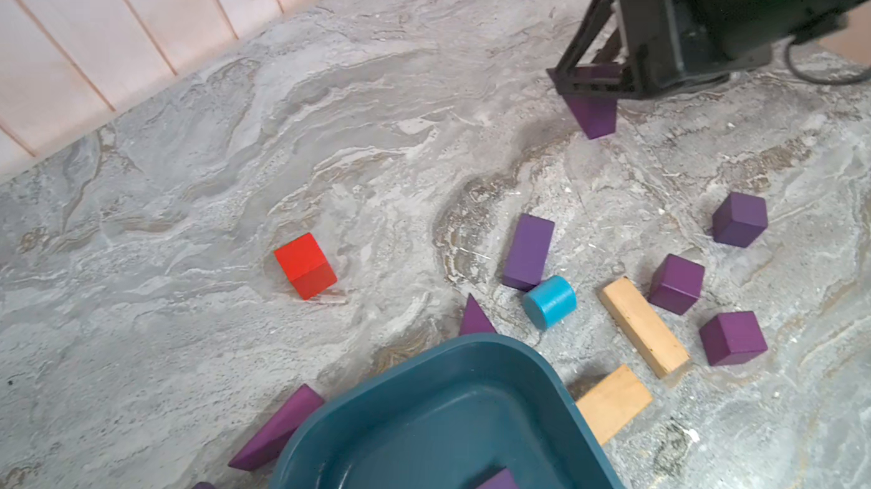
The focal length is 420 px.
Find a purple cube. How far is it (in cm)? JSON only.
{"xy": [677, 282], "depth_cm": 31.2}
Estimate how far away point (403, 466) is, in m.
0.270
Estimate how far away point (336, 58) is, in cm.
43.8
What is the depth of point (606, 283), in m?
0.341
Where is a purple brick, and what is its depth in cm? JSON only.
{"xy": [535, 230], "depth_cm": 34.1}
